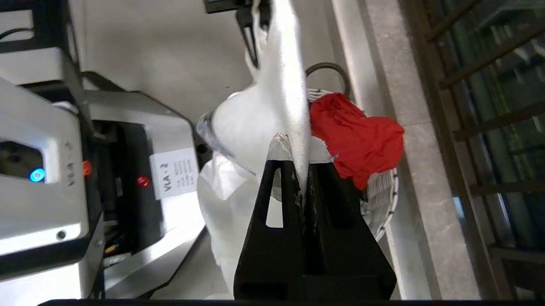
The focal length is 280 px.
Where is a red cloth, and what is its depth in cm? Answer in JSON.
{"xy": [362, 138], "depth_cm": 55.3}
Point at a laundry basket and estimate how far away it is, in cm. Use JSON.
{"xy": [377, 208], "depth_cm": 61.1}
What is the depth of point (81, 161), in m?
0.409
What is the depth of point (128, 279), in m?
0.562
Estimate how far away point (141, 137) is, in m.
0.643
